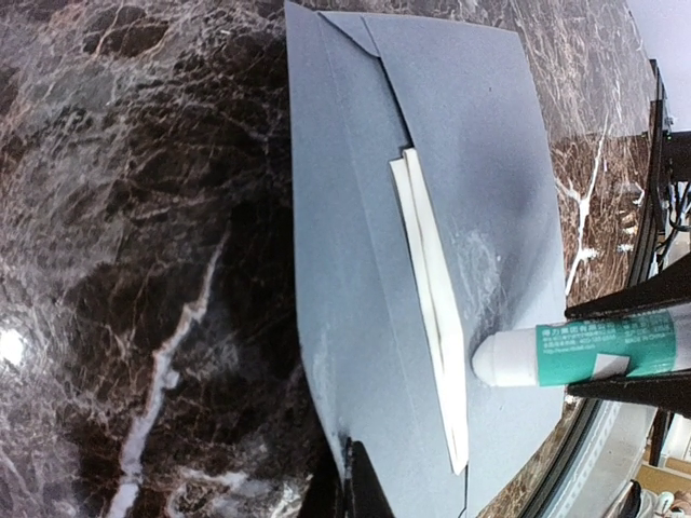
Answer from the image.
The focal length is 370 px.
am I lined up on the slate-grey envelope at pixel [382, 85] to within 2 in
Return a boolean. False
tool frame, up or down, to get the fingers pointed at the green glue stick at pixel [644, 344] It's up.
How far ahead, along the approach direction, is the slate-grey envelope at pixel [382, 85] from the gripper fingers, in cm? I'd say 4.7 cm.
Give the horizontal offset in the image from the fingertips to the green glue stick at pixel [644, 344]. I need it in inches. About 3.9 in to the right, I think.
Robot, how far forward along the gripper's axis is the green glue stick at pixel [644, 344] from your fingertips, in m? Still 0.009 m.
